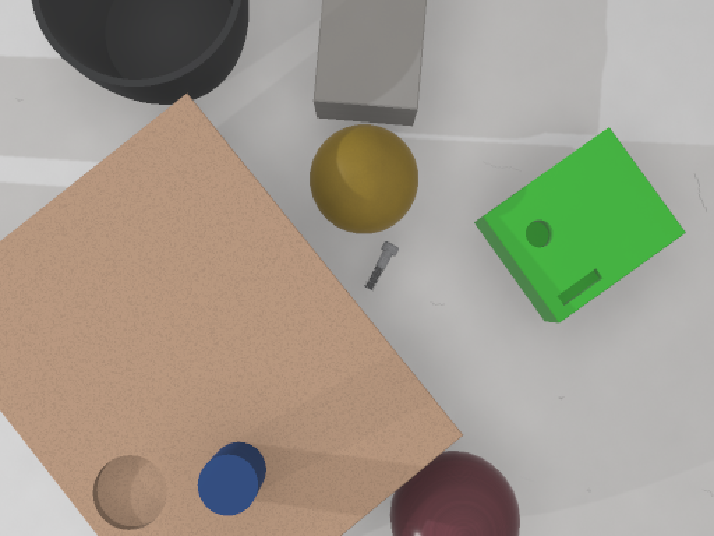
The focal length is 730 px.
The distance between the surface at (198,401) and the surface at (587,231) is 21.8 centimeters.
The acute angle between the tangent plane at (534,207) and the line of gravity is 90 degrees.
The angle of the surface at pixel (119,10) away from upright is 89 degrees.
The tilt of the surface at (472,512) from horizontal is 22 degrees.
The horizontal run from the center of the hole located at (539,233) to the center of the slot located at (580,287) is 3.5 centimeters.
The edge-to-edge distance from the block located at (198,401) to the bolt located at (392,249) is 0.9 centimeters.
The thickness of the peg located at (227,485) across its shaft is 2.6 centimeters.
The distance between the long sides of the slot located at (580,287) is 0.6 centimeters.
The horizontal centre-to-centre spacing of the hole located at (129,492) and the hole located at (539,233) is 23.8 centimeters.
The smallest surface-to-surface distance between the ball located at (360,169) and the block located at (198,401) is 1.6 centimeters.
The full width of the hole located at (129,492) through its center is 3.5 centimeters.
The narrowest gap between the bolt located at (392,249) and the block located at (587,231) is 4.6 centimeters.
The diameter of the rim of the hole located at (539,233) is 1.5 centimeters.
